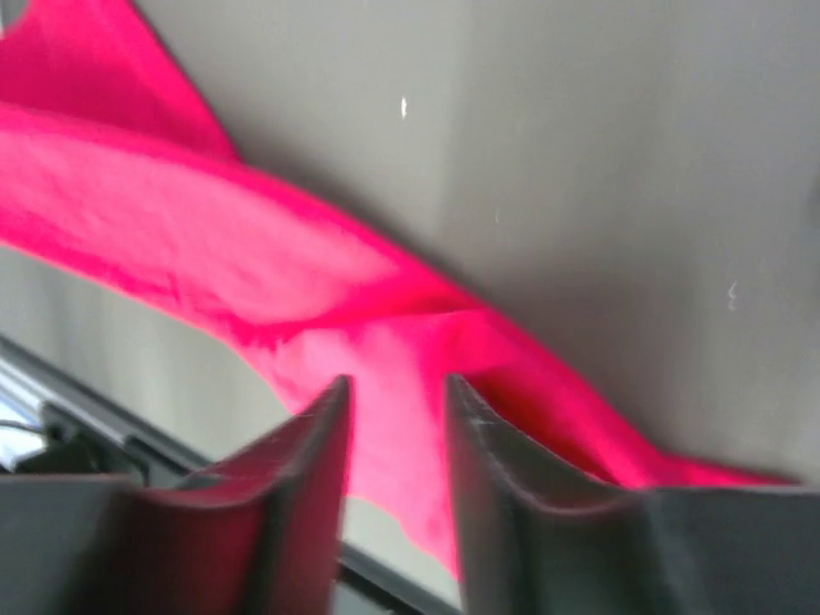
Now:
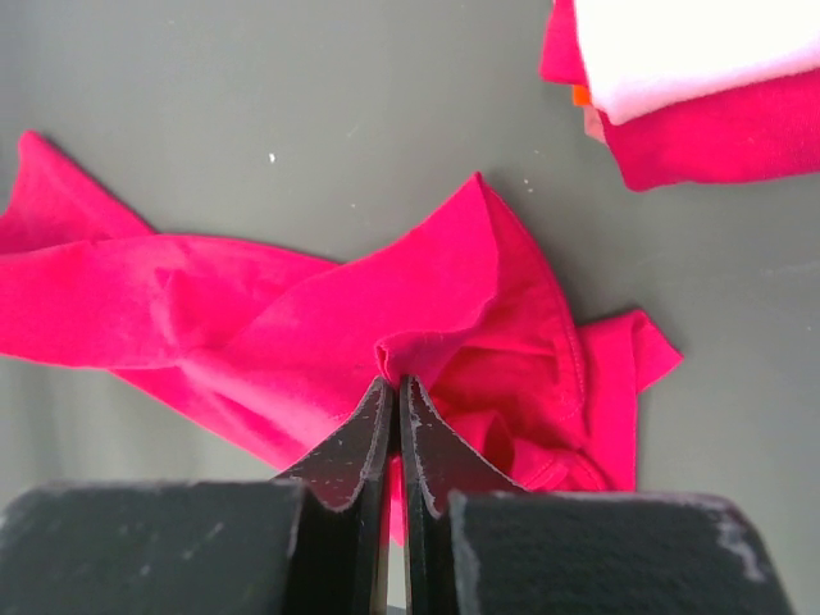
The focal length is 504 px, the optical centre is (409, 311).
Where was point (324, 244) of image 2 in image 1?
[445, 247]
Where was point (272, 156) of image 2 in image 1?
[404, 105]
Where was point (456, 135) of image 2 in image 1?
[665, 200]
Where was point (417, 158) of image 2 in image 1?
[600, 203]
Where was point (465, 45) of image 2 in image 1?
[730, 88]
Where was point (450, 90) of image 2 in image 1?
[681, 139]
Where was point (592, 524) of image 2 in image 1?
on the gripper
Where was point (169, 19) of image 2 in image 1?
out of view
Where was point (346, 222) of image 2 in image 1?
[481, 235]
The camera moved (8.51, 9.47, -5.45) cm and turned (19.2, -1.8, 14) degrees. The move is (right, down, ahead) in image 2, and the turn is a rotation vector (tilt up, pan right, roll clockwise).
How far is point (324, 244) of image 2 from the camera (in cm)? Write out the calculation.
Same point in image 1: (445, 247)
Lens distortion: small
Without the rotation = (445, 247) rotated by (-19.2, 1.8, -14) degrees = (466, 407)
Parallax in y = 407 - 244 = 163 px
Pixels from centre = 407 - 311 = 96 px
Depth = (focal length * move down - pixels from centre * move ahead) / parallax = (504 * 9.47 - 96 * (-5.45)) / 163 = (4772.88 - (-523.2)) / 163 = 5296.08 / 163 = 32.5 cm
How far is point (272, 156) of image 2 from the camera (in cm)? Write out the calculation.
Same point in image 1: (404, 105)
Lens distortion: small
Without the rotation = (404, 105) rotated by (-19.2, 1.8, -14) degrees = (393, 288)
Parallax in y = 288 - 156 = 132 px
Pixels from centre = 288 - 311 = -23 px
Depth = (focal length * move down - pixels from centre * move ahead) / parallax = (504 * 9.47 - (-23) * (-5.45)) / 132 = (4772.88 - 125.35) / 132 = 4647.53 / 132 = 35.2 cm
